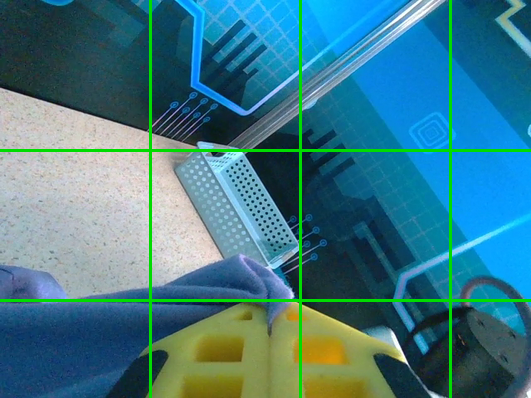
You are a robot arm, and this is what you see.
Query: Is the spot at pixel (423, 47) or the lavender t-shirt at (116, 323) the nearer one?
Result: the lavender t-shirt at (116, 323)
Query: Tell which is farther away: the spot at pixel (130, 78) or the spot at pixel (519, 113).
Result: the spot at pixel (519, 113)
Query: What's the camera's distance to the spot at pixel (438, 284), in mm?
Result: 692 mm
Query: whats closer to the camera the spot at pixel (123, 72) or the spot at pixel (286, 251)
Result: the spot at pixel (123, 72)
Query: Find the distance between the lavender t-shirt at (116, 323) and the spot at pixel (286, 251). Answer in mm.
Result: 657 mm
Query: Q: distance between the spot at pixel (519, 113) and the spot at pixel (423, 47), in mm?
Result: 243 mm
